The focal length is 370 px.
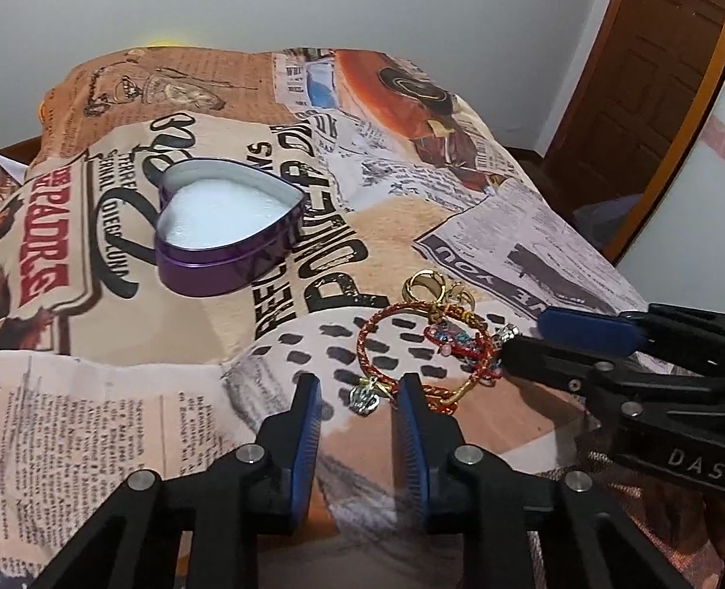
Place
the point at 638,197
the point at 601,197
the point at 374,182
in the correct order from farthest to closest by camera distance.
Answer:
1. the point at 601,197
2. the point at 638,197
3. the point at 374,182

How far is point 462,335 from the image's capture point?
17.4cm

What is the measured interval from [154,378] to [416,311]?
13.1 centimetres

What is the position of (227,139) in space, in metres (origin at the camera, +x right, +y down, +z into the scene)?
(-0.133, -0.152, 0.318)

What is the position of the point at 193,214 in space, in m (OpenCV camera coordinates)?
(-0.108, -0.052, 0.212)

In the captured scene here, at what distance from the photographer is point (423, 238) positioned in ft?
0.780

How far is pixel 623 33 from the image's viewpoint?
119.1 cm

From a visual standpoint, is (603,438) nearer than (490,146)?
Yes

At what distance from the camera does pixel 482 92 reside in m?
1.605

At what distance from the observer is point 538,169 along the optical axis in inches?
79.25

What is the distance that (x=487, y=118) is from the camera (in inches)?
68.85

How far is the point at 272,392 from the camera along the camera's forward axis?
0.417 ft

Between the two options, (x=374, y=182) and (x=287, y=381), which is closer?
(x=287, y=381)

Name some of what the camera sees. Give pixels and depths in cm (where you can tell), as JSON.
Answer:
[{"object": "small charm", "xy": [364, 398], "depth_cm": 13.2}, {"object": "purple heart-shaped tin", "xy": [227, 235]}, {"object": "wooden door", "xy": [651, 60]}, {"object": "red-and-gold bangle", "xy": [408, 351]}]

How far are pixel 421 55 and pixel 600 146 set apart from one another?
43.79 inches

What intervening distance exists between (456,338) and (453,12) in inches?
65.41

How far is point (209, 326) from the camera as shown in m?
0.180

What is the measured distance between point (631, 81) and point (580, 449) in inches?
83.46
